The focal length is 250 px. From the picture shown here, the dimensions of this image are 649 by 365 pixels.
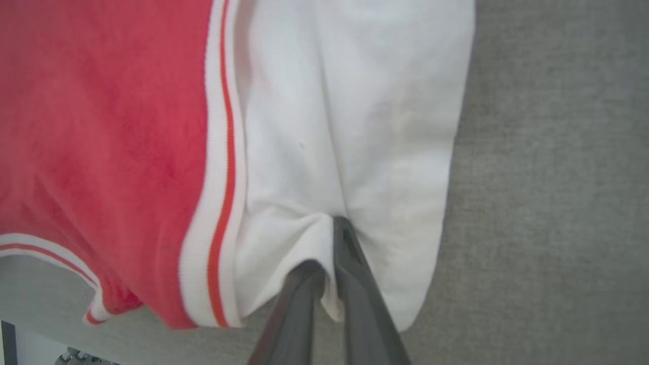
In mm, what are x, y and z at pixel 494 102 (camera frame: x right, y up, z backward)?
(54, 25, -79)

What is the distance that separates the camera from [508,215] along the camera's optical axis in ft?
0.269

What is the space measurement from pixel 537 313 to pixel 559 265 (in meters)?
0.019

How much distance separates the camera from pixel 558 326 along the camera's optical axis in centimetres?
8.2

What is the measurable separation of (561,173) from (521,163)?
0.012 metres

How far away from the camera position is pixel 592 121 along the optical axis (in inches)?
2.82

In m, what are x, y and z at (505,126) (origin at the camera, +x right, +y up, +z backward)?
(0.058, 0.018, -0.079)

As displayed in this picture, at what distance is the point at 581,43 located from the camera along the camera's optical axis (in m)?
0.070

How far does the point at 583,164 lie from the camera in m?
0.074

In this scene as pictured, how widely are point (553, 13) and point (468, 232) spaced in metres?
0.072

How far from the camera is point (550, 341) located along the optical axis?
0.083 metres

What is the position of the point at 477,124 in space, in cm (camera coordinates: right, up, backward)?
(5.0, 1.8, -8.1)

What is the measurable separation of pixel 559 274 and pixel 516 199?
2.9cm

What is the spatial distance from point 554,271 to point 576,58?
6.7 centimetres

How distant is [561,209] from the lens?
7.7 cm

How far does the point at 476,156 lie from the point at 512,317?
0.058m

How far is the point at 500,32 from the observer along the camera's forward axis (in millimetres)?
75

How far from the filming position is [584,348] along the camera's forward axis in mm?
80
